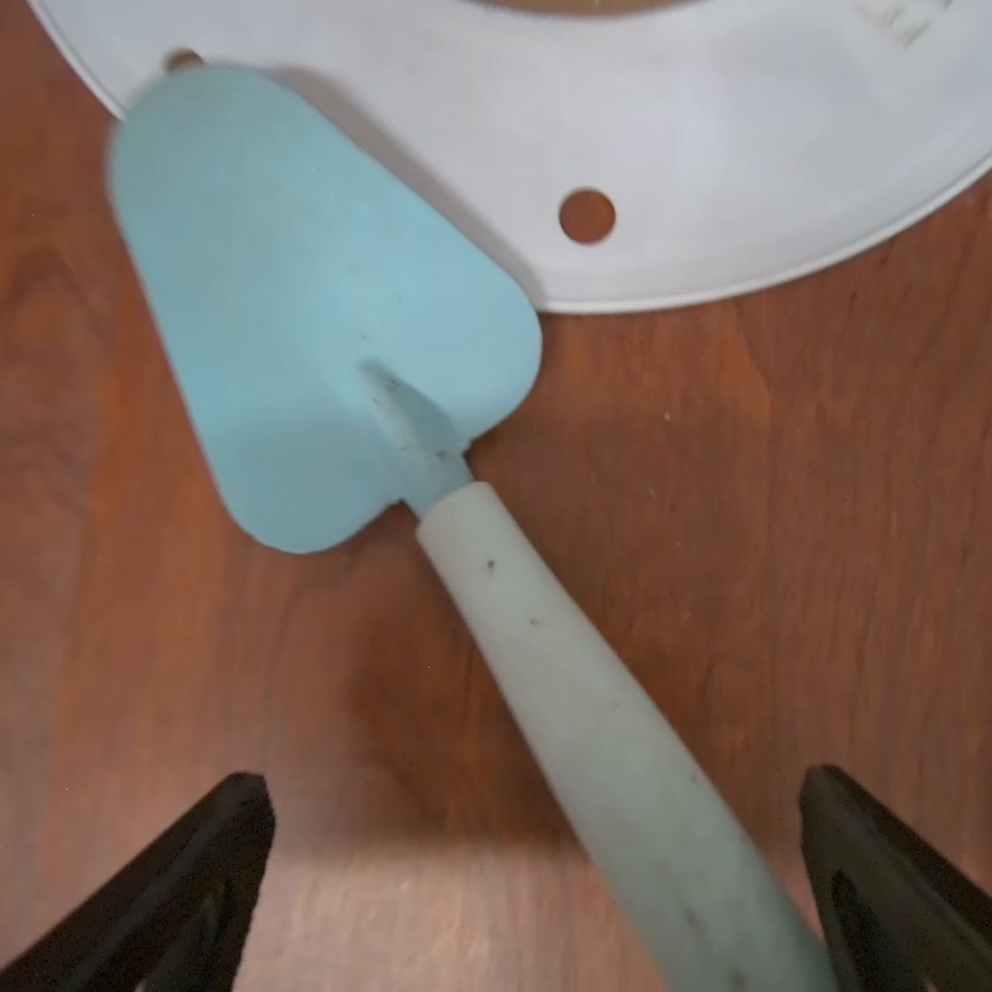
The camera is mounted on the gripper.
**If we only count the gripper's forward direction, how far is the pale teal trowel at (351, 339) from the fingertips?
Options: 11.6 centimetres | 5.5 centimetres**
5.5 centimetres

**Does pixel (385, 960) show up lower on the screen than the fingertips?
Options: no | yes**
yes

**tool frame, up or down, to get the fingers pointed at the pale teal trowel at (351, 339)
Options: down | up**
up

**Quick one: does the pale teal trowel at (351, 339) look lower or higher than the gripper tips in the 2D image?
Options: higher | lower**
higher

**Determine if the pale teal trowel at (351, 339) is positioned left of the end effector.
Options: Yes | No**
Yes

